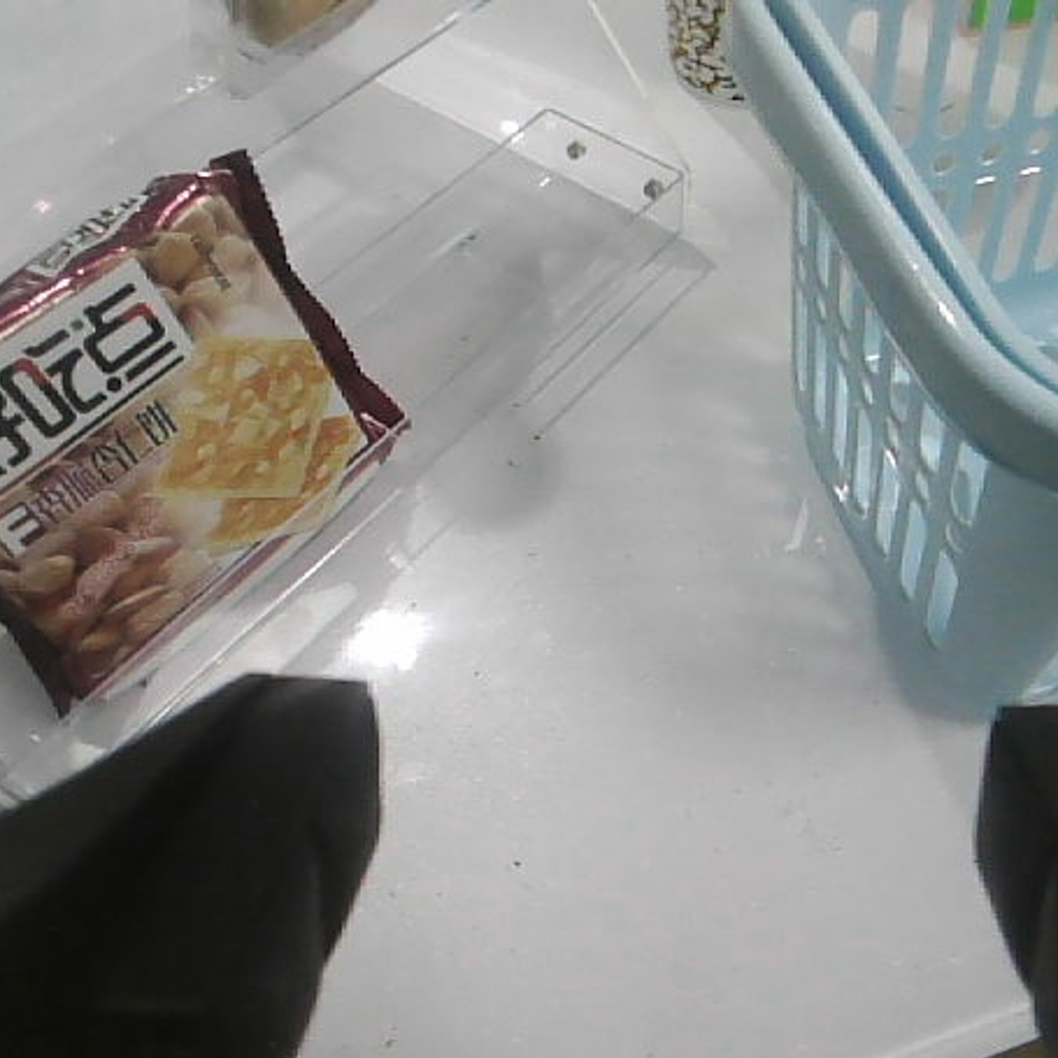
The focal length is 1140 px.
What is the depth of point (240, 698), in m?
0.100
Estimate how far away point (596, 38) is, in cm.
60.9
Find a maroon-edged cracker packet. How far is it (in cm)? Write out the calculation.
Pixel: (166, 412)
Opposite edges: (25, 268), (247, 575)
Span in the image = sqrt((247 - 25)**2 + (575 - 268)**2) = 379 px
Actual span ~ 11.7 cm
Depth = focal length * actual span / span in the image = 1140 * 11.7 / 379 = 35.2 cm
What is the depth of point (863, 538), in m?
0.407
